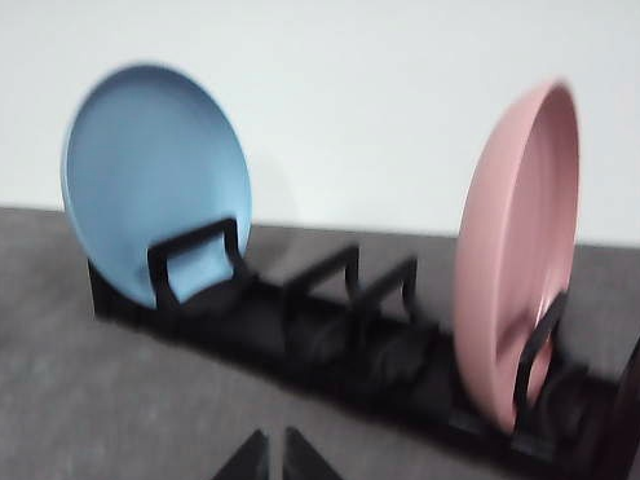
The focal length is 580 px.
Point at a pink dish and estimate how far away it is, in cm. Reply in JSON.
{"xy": [522, 283], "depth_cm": 39.7}
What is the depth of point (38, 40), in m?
0.703
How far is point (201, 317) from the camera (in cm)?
47.5
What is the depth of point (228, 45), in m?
0.668
